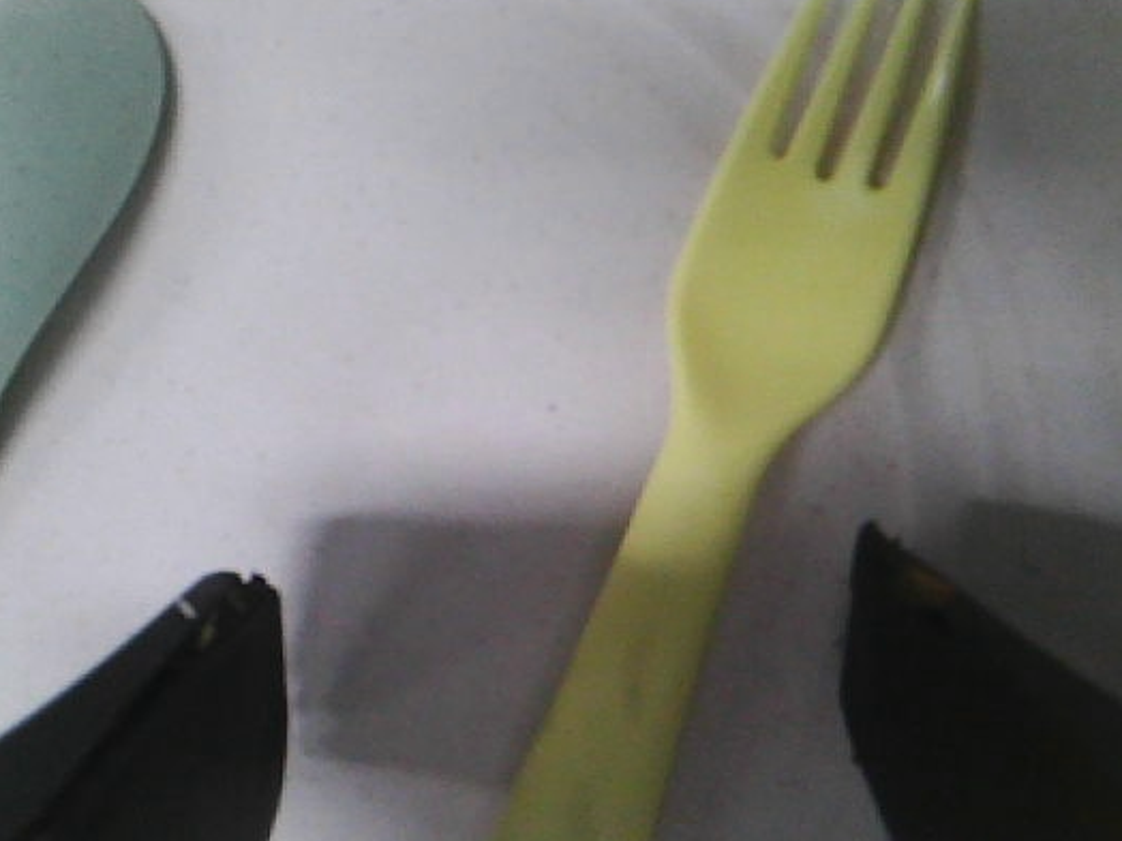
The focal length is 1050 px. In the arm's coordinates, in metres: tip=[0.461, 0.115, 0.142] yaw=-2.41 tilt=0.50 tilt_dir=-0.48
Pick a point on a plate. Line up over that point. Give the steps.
Plate: pixel (356, 369)
Going straight down, the gripper lands at: (579, 629)
Error right in the picture ~ -0.029 m
Error up in the picture ~ 0.033 m
Picture right, in the arm's axes = (cos(yaw), sin(yaw)) = (cos(-2.41), sin(-2.41)) = (-0.744, -0.668)
Picture up, in the arm's axes = (-sin(yaw), cos(yaw)) = (0.668, -0.744)
Move = error right * picture right + error up * picture up = -0.029 * (-0.744, -0.668) + 0.033 * (0.668, -0.744) = (0.044, -0.005) m
Target = tip + move = (0.461, 0.115) + (0.044, -0.005) = (0.505, 0.110) m
Distance to move = sqrt(0.044**2 + (-0.005)**2) = 0.044 m
Lined up before the move (within 0.02 m)? 0.044 >= 0.02, so no
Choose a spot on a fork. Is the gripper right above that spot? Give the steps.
Fork: pixel (797, 249)
Going straight down, the gripper lands at: (579, 629)
Error right in the picture ~ 0.027 m
Error up in the picture ~ 0.044 m
Picture right, in the arm's axes = (cos(yaw), sin(yaw)) = (cos(-2.41), sin(-2.41)) = (-0.744, -0.668)
Picture up, in the arm's axes = (-sin(yaw), cos(yaw)) = (0.668, -0.744)
Move = error right * picture right + error up * picture up = 0.027 * (-0.744, -0.668) + 0.044 * (0.668, -0.744) = (0.009, -0.051) m
Target = tip + move = (0.461, 0.115) + (0.009, -0.051) = (0.470, 0.064) m
Distance to move = sqrt(0.009**2 + (-0.051)**2) = 0.052 m
Lined up (within 0.02 m)? 0.052 >= 0.02, so no
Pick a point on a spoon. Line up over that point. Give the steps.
Spoon: pixel (9, 153)
Going straight down, the gripper lands at: (579, 629)
Error right in the picture ~ -0.068 m
Error up in the picture ~ 0.060 m
Picture right, in the arm's axes = (cos(yaw), sin(yaw)) = (cos(-2.41), sin(-2.41)) = (-0.744, -0.668)
Picture up, in the arm's axes = (-sin(yaw), cos(yaw)) = (0.668, -0.744)
Move = error right * picture right + error up * picture up = -0.068 * (-0.744, -0.668) + 0.060 * (0.668, -0.744) = (0.091, 0.001) m
Target = tip + move = (0.461, 0.115) + (0.091, 0.001) = (0.552, 0.116) m
Distance to move = sqrt(0.091**2 + 0.001**2) = 0.091 m
Lined up before the move (within 0.02 m)? 0.091 >= 0.02, so no
